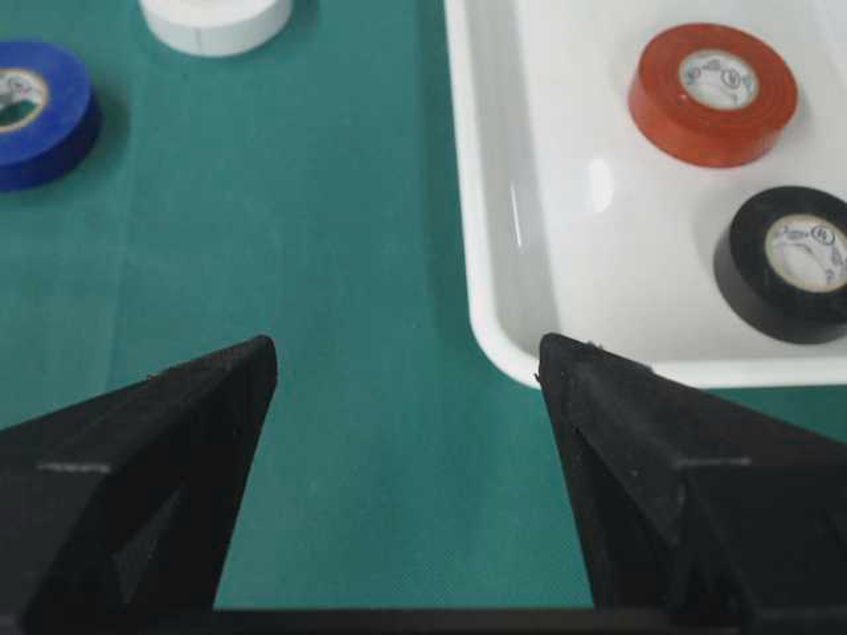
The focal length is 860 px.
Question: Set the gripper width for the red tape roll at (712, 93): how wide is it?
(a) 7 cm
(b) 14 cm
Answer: a

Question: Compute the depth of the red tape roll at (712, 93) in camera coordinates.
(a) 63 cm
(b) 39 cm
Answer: b

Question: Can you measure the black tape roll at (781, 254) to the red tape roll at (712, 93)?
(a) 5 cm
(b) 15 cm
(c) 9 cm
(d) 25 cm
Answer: c

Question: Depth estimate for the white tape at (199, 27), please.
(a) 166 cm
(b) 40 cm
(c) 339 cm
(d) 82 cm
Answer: b

